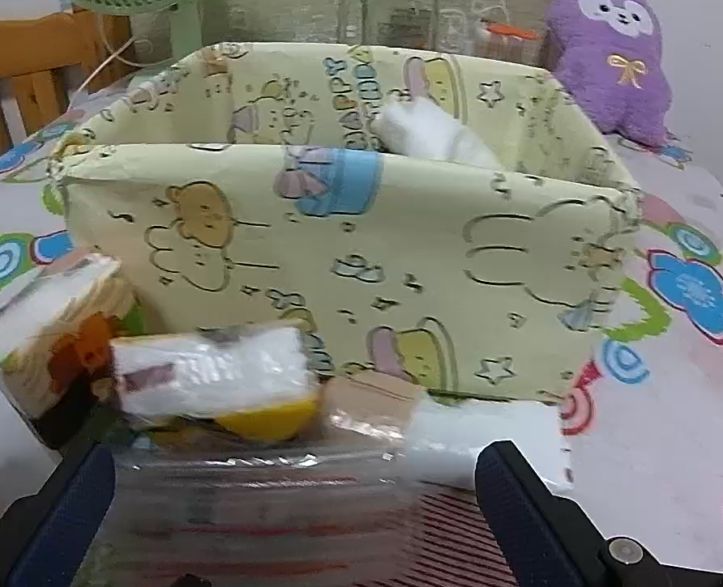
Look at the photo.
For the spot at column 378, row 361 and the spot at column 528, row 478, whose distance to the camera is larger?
spot at column 378, row 361
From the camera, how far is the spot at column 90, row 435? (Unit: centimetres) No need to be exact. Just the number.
14
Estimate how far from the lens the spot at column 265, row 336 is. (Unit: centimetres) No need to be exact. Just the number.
12
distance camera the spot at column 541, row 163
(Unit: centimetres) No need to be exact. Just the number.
22
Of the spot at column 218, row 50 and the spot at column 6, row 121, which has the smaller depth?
spot at column 218, row 50
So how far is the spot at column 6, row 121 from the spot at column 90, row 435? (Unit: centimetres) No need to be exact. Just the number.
84
